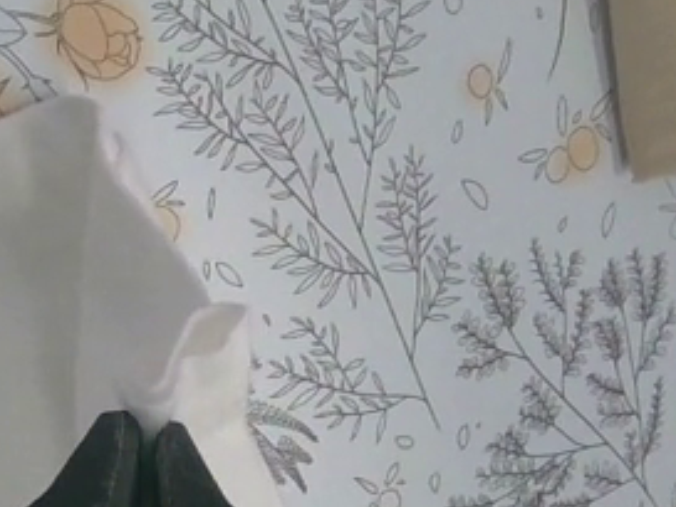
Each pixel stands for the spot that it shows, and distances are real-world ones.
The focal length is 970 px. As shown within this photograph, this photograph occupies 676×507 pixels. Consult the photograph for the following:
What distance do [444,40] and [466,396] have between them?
0.10 metres

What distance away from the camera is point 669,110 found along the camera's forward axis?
0.932 feet

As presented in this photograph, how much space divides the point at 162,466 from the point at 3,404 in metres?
0.10

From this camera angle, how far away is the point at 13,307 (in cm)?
20.2

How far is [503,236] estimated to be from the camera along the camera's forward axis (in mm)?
281

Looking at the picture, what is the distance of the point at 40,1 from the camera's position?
0.657 feet

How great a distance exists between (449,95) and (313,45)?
0.04m

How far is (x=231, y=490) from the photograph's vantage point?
0.24 metres

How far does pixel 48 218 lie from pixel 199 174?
3.9cm

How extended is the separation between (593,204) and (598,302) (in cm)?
3.0

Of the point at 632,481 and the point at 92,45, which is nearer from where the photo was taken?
the point at 92,45

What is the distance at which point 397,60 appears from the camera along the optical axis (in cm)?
25.3

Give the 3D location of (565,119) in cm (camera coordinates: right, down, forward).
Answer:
(6.1, -3.6, 28.7)

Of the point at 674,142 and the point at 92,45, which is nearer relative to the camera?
the point at 92,45

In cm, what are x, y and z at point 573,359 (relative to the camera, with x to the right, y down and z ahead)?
(6.8, 3.2, 30.3)

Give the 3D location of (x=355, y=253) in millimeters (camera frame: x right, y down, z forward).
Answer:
(4, 0, 254)

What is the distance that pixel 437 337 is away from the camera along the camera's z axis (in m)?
0.27

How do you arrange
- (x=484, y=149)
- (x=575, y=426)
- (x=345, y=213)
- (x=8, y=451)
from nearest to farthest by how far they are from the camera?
(x=8, y=451), (x=345, y=213), (x=484, y=149), (x=575, y=426)

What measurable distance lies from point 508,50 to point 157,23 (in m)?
0.10

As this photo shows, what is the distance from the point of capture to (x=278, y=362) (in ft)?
0.81

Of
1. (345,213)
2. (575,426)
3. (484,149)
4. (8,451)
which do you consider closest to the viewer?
(8,451)

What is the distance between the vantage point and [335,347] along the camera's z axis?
255 millimetres
